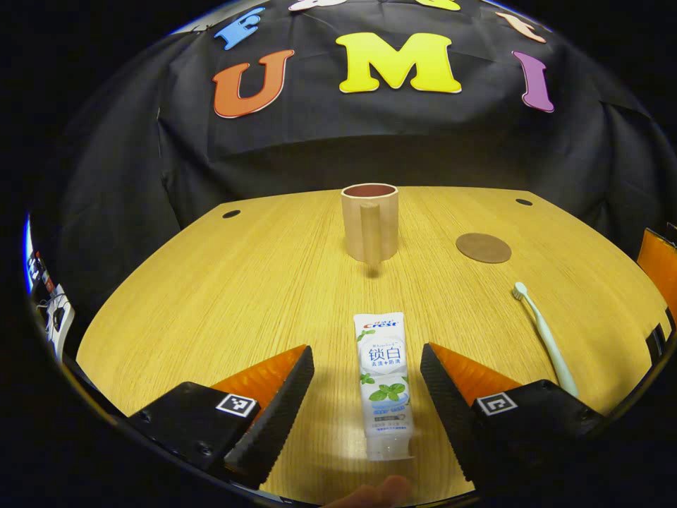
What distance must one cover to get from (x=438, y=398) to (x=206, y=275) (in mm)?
338

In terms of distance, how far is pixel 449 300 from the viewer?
0.208 meters

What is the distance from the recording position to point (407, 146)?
0.527m

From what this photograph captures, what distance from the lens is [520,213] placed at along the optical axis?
0.393m

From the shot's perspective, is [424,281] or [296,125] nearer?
[424,281]

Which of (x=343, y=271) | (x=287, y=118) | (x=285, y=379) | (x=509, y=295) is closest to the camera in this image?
(x=285, y=379)

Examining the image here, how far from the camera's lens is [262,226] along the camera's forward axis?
1.472 feet

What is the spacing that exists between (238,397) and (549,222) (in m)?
0.613

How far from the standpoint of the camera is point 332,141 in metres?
0.546

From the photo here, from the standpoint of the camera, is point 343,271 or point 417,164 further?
point 417,164

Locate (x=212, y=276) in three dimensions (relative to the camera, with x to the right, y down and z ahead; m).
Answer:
(-0.191, 0.036, 0.301)

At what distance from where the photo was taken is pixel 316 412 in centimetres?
12.8

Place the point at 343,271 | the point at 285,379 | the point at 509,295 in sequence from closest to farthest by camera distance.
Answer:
1. the point at 285,379
2. the point at 509,295
3. the point at 343,271

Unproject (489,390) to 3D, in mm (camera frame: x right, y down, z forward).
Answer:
(69, 74, 70)

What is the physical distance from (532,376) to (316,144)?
682 mm

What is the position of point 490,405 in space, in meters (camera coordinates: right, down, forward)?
(0.057, 0.068, 0.054)

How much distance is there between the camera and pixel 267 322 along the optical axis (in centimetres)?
21.5

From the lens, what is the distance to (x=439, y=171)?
1.827 feet

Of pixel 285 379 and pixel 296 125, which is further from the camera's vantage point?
pixel 296 125

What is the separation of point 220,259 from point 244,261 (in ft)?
0.179

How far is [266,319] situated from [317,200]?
0.412 meters

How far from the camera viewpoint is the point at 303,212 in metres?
0.497

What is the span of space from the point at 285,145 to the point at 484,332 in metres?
0.658
